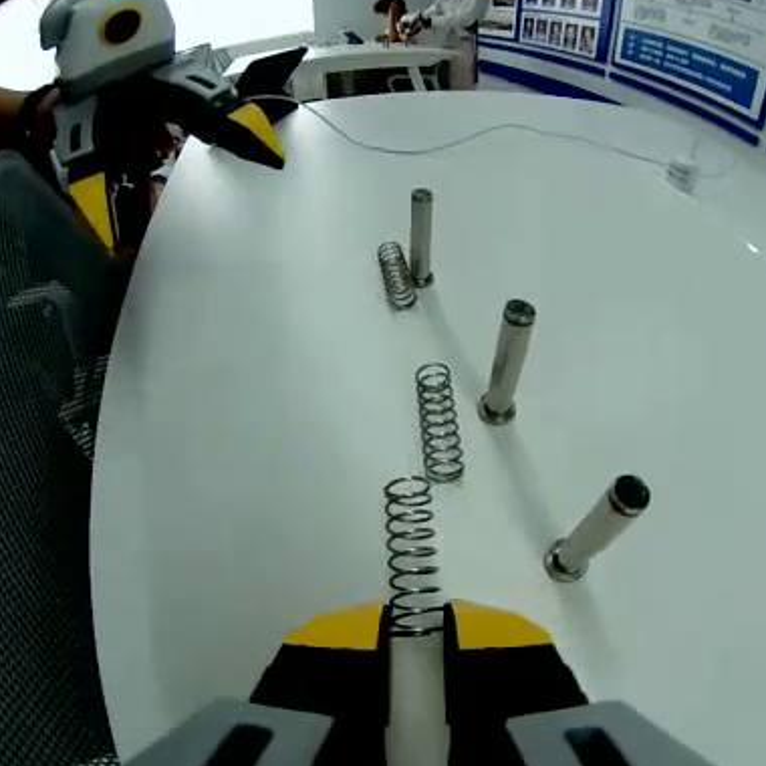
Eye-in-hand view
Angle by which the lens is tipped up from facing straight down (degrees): 41
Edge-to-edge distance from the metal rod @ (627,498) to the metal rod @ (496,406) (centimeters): 5.9
